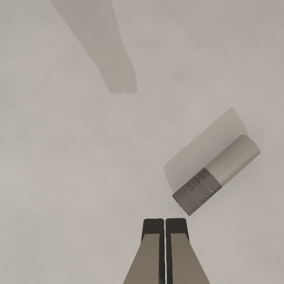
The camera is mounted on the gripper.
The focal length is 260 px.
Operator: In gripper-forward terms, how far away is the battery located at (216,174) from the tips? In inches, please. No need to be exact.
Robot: 2 inches
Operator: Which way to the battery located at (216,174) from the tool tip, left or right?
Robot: right
